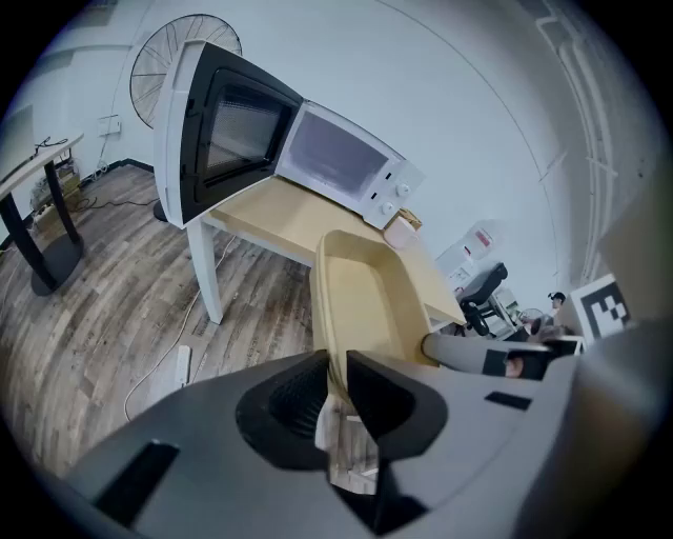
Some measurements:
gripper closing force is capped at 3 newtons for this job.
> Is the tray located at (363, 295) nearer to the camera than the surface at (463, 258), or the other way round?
tray located at (363, 295)
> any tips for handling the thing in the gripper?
keep a firm grip on its rim and hold it level so nothing slides out.
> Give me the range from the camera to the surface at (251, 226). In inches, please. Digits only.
10.6
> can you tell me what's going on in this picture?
a gripper is holding a yellowish tray in front of a table with an open white microwave on it, in a room with a wood-look floor.
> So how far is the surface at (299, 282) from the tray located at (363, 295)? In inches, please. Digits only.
41.0
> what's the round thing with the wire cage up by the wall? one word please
fan
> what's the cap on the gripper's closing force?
3 newtons
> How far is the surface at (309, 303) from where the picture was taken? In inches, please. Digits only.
43.4
